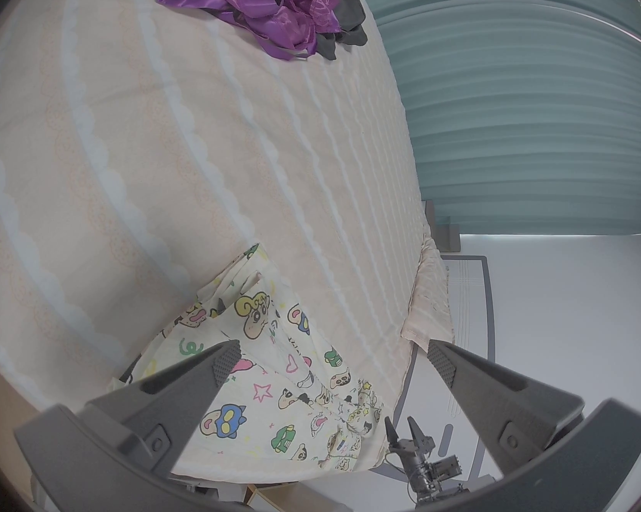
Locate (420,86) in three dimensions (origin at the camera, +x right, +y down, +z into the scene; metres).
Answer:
(0.623, -1.087, 0.927)

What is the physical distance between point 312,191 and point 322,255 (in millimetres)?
95

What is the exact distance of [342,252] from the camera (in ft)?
1.136

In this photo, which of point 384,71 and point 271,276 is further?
point 384,71

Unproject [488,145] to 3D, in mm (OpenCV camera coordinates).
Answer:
(1124, -742, 960)

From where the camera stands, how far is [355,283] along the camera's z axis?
38.8 cm

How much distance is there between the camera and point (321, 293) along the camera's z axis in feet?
0.975

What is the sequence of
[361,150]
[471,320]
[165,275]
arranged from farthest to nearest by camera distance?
[471,320]
[361,150]
[165,275]

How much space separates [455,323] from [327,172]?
1.188 metres

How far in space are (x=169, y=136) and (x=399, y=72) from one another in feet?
4.846

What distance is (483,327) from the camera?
907 mm

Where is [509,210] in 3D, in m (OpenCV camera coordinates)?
(1.494, -0.350, 1.162)

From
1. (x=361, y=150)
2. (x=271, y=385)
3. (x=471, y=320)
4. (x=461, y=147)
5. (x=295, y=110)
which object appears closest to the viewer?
(x=271, y=385)

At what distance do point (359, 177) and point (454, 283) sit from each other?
1.211 m

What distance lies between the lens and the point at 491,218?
129.4 centimetres

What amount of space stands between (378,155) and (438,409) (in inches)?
43.15

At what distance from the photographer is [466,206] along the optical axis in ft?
4.460

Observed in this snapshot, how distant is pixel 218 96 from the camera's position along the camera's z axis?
0.151 m

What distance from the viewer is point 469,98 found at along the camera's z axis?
2.705 ft

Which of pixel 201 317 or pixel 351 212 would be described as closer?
pixel 201 317

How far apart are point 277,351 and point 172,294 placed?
4.30 inches

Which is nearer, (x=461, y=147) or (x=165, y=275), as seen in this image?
(x=165, y=275)

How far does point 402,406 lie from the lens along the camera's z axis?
0.785m
